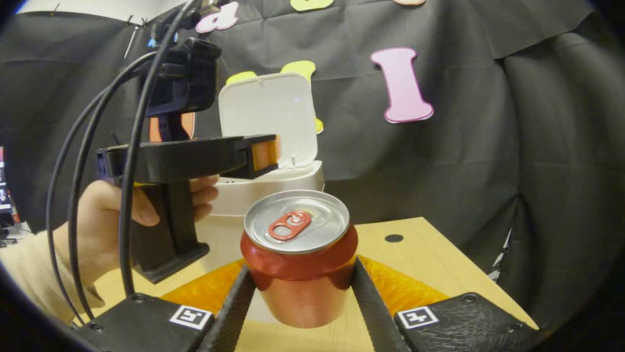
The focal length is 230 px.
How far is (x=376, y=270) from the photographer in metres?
0.120

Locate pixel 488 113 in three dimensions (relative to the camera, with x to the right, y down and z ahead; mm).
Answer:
(615, -228, 577)

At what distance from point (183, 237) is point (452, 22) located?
101.6 centimetres

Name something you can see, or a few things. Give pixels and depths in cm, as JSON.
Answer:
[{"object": "pop can", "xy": [298, 255], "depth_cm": 10.0}]

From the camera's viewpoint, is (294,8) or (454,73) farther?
(294,8)

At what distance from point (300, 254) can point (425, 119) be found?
696 millimetres

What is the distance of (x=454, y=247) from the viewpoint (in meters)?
0.478

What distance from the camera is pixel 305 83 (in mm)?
381

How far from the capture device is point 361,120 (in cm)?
69.5

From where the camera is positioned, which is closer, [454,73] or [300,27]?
[454,73]

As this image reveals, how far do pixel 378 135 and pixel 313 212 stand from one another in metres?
0.627

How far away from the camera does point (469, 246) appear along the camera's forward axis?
67.2cm

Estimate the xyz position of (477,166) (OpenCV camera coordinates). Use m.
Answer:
(0.566, -0.026, 0.625)

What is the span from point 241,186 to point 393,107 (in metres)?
0.583

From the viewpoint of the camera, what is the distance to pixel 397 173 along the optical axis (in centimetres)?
70.5

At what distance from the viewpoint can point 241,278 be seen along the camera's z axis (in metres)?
0.111

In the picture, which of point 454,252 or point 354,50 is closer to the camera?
point 454,252

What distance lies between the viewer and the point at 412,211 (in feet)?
2.366
